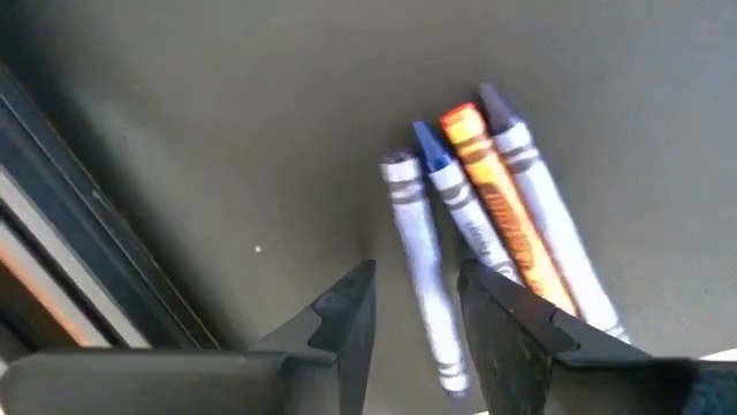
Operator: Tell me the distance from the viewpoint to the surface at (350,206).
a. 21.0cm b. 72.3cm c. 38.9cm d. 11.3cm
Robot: d
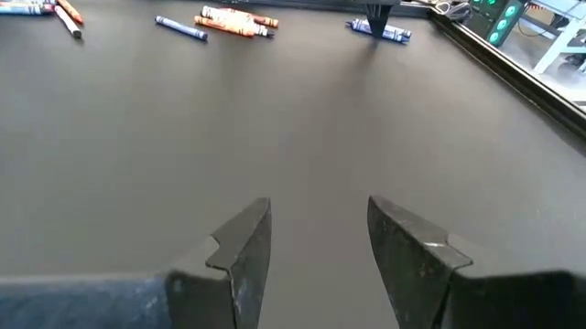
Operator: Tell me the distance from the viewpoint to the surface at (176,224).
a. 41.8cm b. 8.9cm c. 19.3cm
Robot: c
